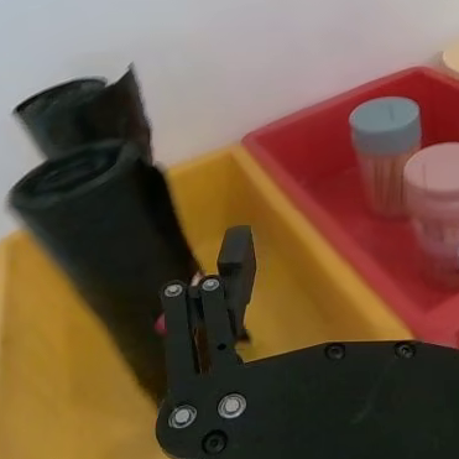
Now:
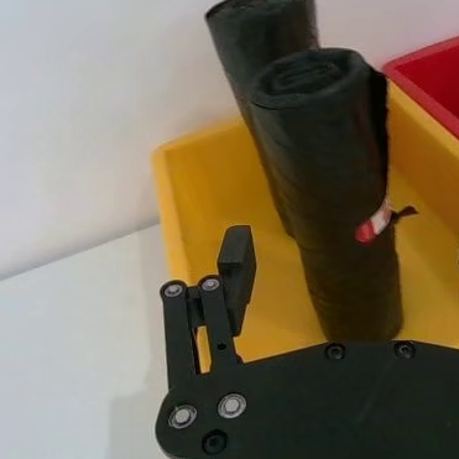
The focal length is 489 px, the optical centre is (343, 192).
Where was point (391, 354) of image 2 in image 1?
on the gripper
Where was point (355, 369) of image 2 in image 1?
on the gripper
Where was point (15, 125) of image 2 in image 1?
out of view
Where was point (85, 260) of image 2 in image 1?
out of view
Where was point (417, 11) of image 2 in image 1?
[273, 83]
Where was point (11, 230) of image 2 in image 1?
out of view
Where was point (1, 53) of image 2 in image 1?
out of view
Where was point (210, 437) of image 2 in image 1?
on the gripper
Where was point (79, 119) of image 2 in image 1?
out of view
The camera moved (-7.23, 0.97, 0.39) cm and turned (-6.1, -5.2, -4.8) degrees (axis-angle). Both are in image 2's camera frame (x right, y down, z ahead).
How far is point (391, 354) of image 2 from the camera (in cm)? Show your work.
Same point in image 1: it moves with the camera, so can't triangulate
Estimated depth ≈ 11.7 cm
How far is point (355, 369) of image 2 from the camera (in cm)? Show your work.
Same point in image 1: it moves with the camera, so can't triangulate
Estimated depth ≈ 11.3 cm
